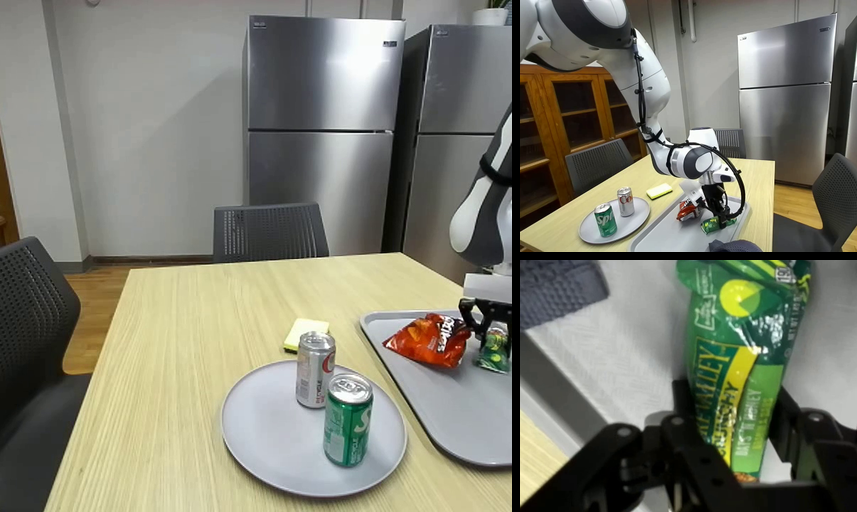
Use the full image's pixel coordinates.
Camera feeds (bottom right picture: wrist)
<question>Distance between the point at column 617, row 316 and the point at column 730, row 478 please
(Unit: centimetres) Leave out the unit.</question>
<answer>9.4</answer>
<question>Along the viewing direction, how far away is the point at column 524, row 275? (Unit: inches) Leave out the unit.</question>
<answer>5.4</answer>
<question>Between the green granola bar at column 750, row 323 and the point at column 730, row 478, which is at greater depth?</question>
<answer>green granola bar at column 750, row 323</answer>
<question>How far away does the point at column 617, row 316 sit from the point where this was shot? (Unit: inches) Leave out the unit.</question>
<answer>6.1</answer>
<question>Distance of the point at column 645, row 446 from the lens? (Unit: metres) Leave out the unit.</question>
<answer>0.123</answer>
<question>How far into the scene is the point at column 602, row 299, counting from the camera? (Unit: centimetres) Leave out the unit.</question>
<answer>14.8</answer>
